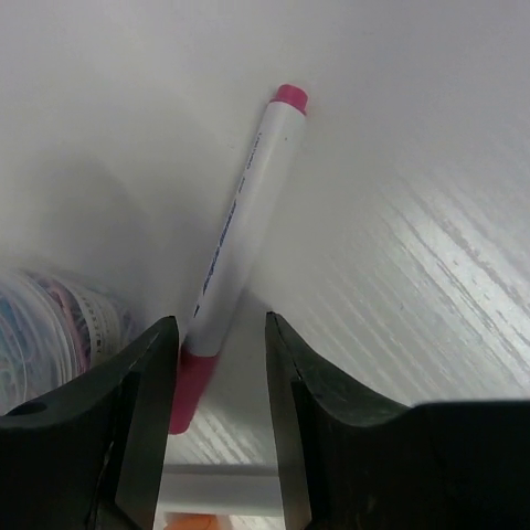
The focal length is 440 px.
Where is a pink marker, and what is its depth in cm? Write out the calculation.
Location: (279, 137)
Edges: (214, 252), (251, 267)
Size in the image = sqrt((251 - 214)**2 + (267 - 252)**2) = 40 px
Real size ~ 1.4 cm
Depth = focal length * real size / size in the image = 440 * 1.4 / 40 = 15.4 cm
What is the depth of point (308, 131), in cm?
14.7
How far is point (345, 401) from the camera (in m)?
0.076
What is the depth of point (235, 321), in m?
0.155
